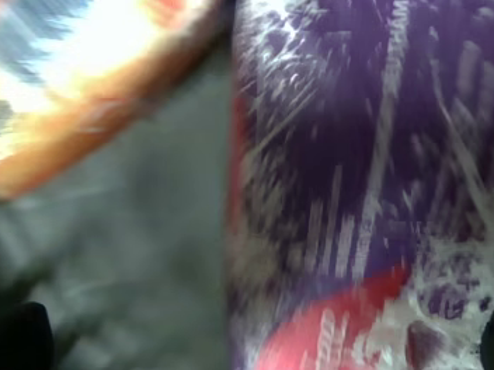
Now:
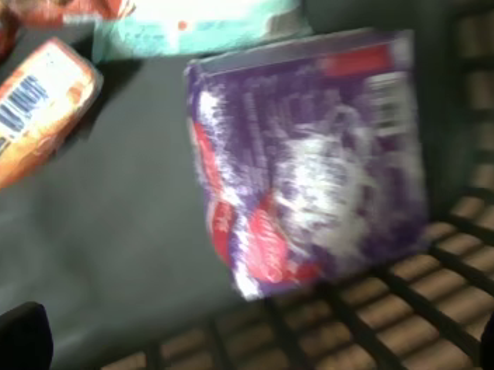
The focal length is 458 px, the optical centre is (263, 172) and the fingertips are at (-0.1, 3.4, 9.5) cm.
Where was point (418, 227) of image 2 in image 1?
out of view
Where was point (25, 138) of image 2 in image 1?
[55, 102]
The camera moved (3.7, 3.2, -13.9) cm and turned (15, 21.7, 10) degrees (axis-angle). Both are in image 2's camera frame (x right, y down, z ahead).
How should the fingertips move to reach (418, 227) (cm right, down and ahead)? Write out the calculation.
In image 1: out of view, so can't triangulate
Estimated depth ≈ 26.4 cm
Right of the camera = (x - centre x) × depth / focal length = (418 - 263) × 26.4 / 458 = 8.9 cm
Down from the camera = (y - centre y) × depth / focal length = (227 - 172) × 26.4 / 458 = 3.2 cm
Offset = (right, down, depth) - fingertips = (8.9, 3.2, 26.4) - (-0.1, 3.4, 9.5) = (9.0, -0.2, 16.9) cm
Would the fingertips close on that exact spot? no
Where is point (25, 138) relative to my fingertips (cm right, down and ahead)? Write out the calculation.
In image 1: (55, 102)
Lens distortion: small
Without the rotation = (55, 102) rotated by (-15, -21.7, -10) degrees = (-217, 289)
Shift in x = -217 - 25 = -242 px
Pixels from centre = -217 - 263 = -480 px
Depth = (focal length × move right - pixels from centre × move ahead) / shift = (458 × 3.7 - (-480) × (-13.9)) / (-242) = (1694.6 - 6672) / (-242) = -4977.4 / (-242) = 20.6 cm
Right of the camera = (x - centre x) × depth / focal length = (25 - 263) × 20.6 / 458 = -10.7 cm
Down from the camera = (y - centre y) × depth / focal length = (138 - 172) × 20.6 / 458 = -1.5 cm
Offset = (right, down, depth) - fingertips = (-10.7, -1.5, 20.6) - (-0.1, 3.4, 9.5) = (-10.6, -4.9, 11.1) cm
Would the fingertips close on that exact spot? no
